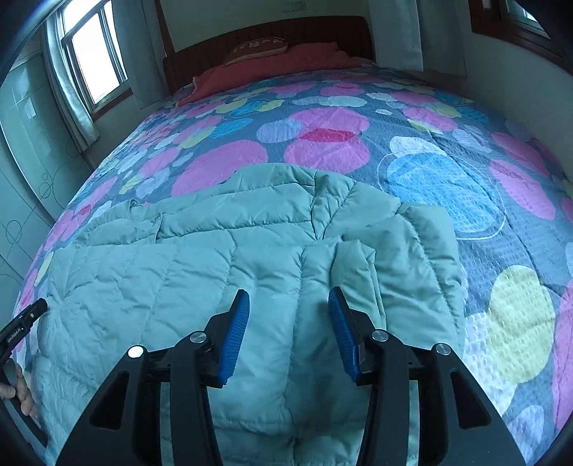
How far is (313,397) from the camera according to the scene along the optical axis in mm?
99

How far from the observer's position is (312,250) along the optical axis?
15.2 centimetres

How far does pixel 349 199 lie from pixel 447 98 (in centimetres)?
59.1

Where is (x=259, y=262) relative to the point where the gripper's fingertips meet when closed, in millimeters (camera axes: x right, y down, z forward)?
(-24, -20, 32)

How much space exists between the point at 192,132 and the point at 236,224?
16.81 inches

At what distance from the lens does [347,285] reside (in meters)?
0.130

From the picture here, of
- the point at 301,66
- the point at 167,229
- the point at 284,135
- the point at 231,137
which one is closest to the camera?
the point at 167,229

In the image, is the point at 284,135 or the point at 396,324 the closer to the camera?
the point at 396,324

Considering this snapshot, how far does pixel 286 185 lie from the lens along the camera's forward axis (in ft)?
0.703

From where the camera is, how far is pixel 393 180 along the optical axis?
0.218 meters

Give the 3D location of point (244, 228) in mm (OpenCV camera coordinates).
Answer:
(-40, -11, 189)

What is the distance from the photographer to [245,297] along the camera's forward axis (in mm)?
116

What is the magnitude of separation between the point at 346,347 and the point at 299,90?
0.657 metres

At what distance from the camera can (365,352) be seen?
0.072 metres

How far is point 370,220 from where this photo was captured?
0.552ft

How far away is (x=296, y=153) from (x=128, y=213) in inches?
9.73

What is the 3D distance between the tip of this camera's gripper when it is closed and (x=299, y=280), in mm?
18

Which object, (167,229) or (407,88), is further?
(407,88)

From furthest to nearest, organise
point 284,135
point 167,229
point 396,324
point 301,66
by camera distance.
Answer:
point 301,66
point 284,135
point 167,229
point 396,324

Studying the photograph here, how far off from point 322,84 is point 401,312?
27.03 inches

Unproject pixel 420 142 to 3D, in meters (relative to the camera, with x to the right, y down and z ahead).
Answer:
(0.194, -0.147, 0.262)

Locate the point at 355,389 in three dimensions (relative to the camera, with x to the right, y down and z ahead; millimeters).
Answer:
(34, 77, 92)

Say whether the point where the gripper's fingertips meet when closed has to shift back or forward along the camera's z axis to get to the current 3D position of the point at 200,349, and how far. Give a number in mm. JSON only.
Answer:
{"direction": "back", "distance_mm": 60}

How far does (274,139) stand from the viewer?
1.065ft

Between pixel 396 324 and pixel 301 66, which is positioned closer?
pixel 396 324

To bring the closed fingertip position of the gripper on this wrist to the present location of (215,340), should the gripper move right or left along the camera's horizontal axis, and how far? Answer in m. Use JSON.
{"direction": "left", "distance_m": 0.031}

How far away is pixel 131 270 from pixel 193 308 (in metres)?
0.081
